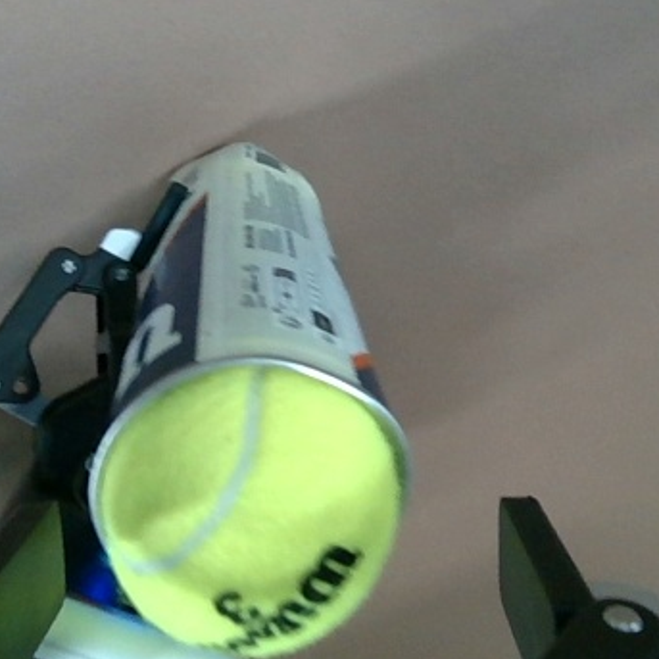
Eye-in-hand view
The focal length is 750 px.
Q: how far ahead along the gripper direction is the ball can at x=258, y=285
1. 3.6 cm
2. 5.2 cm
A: 1
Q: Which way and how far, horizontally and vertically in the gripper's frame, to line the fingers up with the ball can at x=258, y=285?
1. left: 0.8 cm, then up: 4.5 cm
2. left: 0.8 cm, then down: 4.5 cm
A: 1
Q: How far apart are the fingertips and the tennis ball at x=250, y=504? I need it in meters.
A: 0.016 m
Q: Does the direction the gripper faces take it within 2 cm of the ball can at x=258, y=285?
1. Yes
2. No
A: 2
